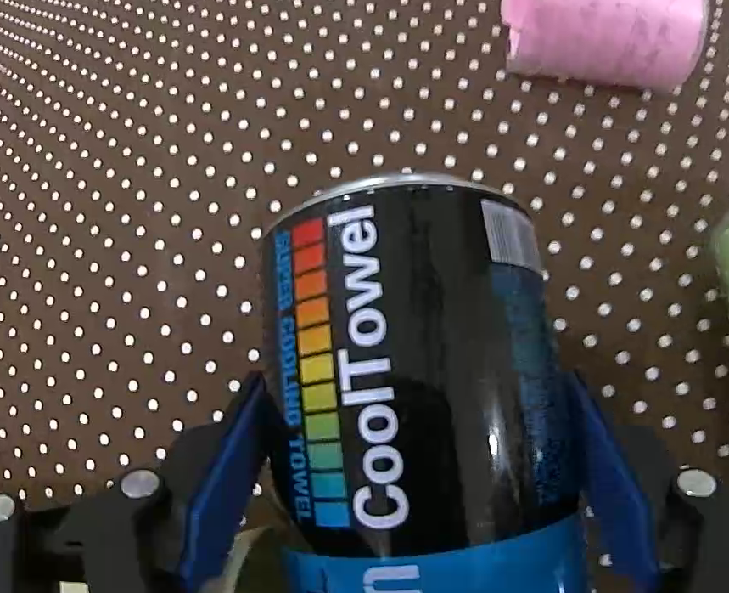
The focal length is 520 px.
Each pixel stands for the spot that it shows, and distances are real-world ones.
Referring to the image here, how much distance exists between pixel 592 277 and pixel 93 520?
152 millimetres

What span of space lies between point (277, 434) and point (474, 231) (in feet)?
0.174

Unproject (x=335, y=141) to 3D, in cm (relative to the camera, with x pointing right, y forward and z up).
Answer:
(-1.1, 18.9, 5.7)

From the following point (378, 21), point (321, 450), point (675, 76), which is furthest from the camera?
point (378, 21)

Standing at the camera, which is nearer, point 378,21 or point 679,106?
point 679,106

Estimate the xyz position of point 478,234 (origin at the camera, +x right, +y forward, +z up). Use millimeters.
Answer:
(20, 92, 11)

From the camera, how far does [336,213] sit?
96 millimetres

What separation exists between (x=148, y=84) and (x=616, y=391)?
233 mm

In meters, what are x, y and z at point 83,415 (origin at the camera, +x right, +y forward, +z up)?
(-0.105, 0.172, -0.046)

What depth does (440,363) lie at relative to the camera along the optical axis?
8.4 cm

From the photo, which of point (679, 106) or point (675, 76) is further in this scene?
point (679, 106)

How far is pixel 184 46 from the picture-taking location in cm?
22.3

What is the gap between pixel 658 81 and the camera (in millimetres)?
154

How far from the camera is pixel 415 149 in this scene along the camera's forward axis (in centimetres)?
18.4

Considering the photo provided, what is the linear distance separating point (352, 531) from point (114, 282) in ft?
0.486

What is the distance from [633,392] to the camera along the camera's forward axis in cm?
14.4

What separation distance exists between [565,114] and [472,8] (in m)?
0.070

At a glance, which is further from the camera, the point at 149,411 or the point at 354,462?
the point at 149,411

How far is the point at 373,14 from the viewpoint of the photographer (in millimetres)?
211

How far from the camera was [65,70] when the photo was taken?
23.7 centimetres

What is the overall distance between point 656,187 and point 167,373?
7.27 inches

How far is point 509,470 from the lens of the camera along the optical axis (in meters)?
0.081

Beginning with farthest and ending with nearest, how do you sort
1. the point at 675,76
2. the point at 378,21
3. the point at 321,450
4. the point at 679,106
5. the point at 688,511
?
the point at 378,21
the point at 679,106
the point at 675,76
the point at 321,450
the point at 688,511
